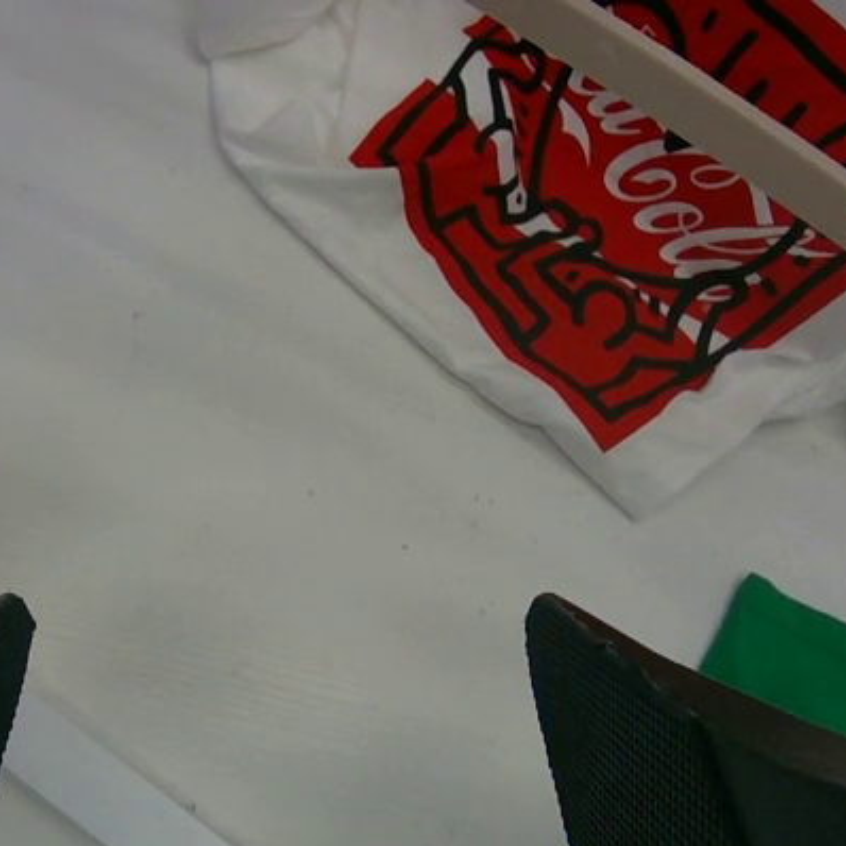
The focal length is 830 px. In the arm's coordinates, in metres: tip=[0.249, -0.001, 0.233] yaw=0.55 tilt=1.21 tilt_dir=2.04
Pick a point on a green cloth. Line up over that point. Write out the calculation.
Green cloth: pixel (779, 649)
Spot straight below the gripper: (171, 756)
Offset right in the picture ≈ 0.314 m
Offset up in the picture ≈ 0.057 m
Picture right, in the arm's axes = (cos(yaw), sin(yaw)) = (cos(0.55), sin(0.55)) = (0.853, 0.523)
Picture up, in the arm's axes = (-sin(yaw), cos(yaw)) = (-0.523, 0.853)
Move = offset right * picture right + offset up * picture up = 0.314 * (0.853, 0.523) + 0.057 * (-0.523, 0.853) = (0.238, 0.213) m
Target = tip + move = (0.249, -0.001) + (0.238, 0.213) = (0.487, 0.212) m
Distance to move = sqrt(0.238^2 + 0.213^2) = 0.319 m
Lined up before moving (within 0.02 m)? 0.319 >= 0.02, so no
